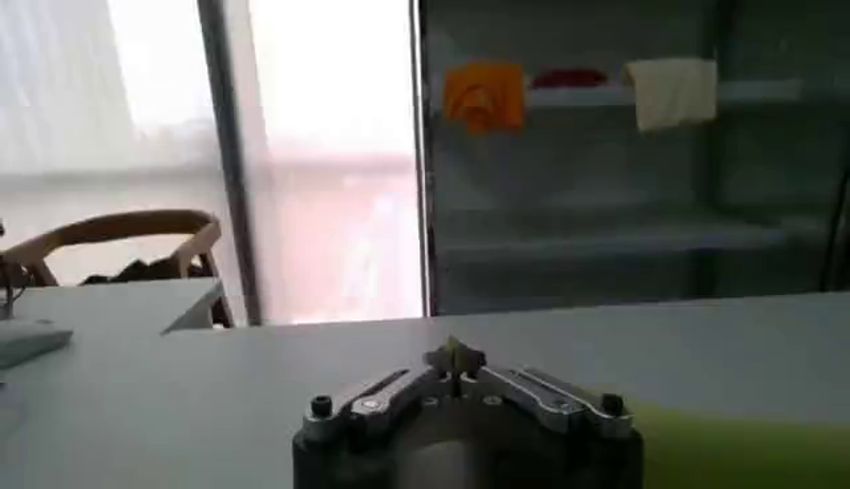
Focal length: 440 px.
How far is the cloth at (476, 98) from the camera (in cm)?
100.8
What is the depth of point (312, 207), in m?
1.637
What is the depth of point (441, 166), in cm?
139.0
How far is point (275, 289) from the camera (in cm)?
172.6
